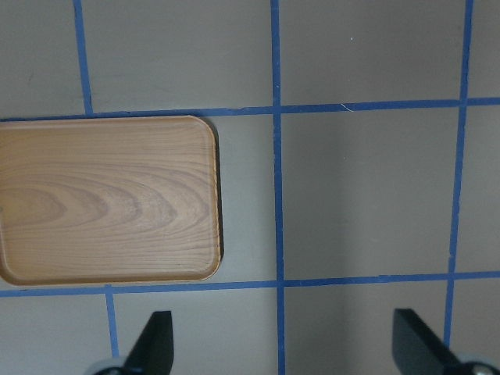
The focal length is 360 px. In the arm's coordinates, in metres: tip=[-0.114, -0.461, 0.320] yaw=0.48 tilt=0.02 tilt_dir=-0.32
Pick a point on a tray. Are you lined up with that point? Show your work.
Tray: at (110, 199)
Going straight down, the gripper lands at: (258, 199)
Gap right in the image ≈ -0.199 m
Gap up in the image ≈ 0.005 m
Image right, in the arm's axes = (cos(yaw), sin(yaw)) = (cos(0.48), sin(0.48)) = (0.887, 0.462)
Image up, in the arm's axes = (-sin(yaw), cos(yaw)) = (-0.462, 0.887)
Move = gap right × image right + gap up × image up = -0.199 × (0.887, 0.462) + 0.005 × (-0.462, 0.887) = (-0.179, -0.088) m
New position = tip + move = (-0.114, -0.461) + (-0.179, -0.088) = (-0.293, -0.549) m
Distance to move = √((-0.179)² + (-0.088)²) = 0.199 m
Lined up (within 0.02 m)? 0.199 ≥ 0.02, so no
